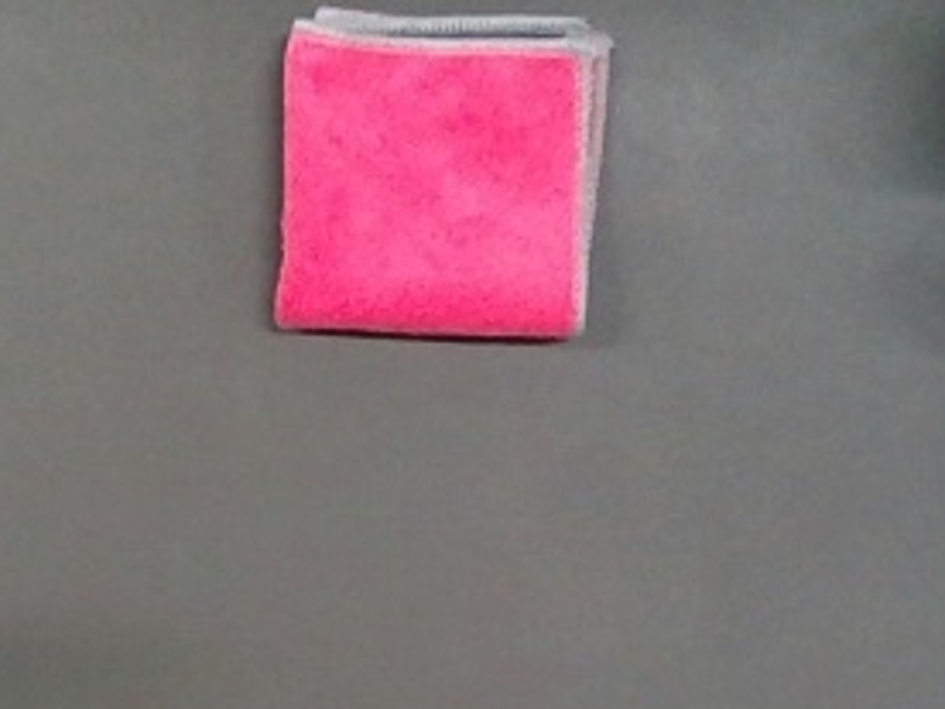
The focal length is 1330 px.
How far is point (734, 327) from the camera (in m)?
0.53
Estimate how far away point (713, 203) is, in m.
0.52
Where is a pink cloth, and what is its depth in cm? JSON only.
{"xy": [443, 131], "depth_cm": 50.4}
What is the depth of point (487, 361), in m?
0.54
